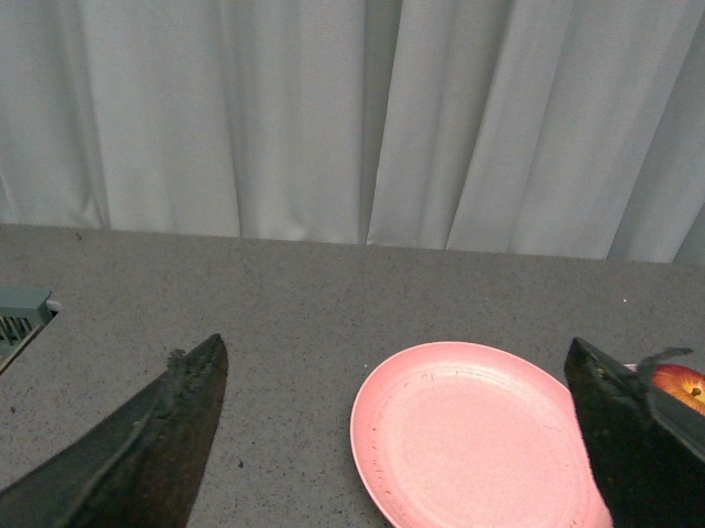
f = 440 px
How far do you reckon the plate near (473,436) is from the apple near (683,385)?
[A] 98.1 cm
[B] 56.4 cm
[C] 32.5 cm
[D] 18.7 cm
D
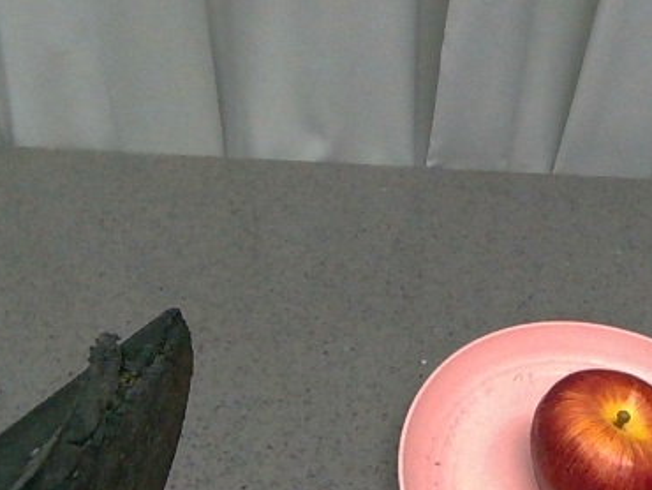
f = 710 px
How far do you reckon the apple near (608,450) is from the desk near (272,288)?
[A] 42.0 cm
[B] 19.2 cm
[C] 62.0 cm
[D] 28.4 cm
D
